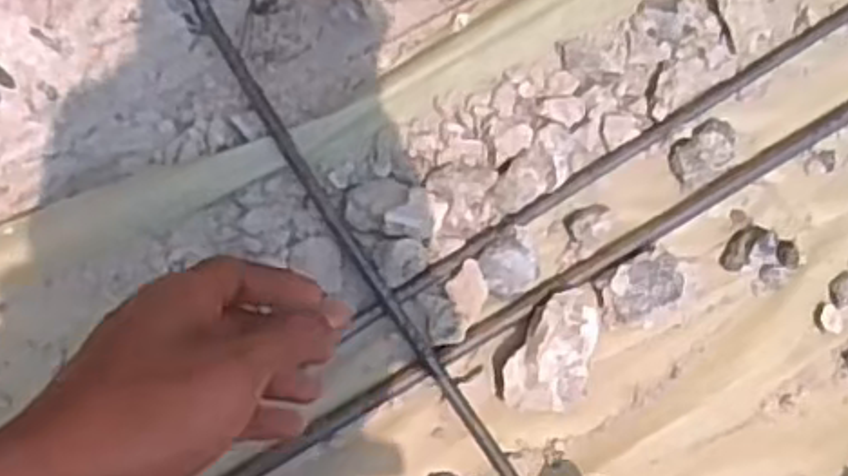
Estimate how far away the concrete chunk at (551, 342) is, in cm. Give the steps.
Opposite edges: (570, 289), (536, 413)
Actual size ~ 6.0 cm
Size in pixels = sqrt((570 - 536)**2 + (413 - 289)**2) = 129 px
Focal length ~ 1050 px
Depth = focal length * actual size / size in pixels = 1050 * 6.0 / 129 = 48.8 cm
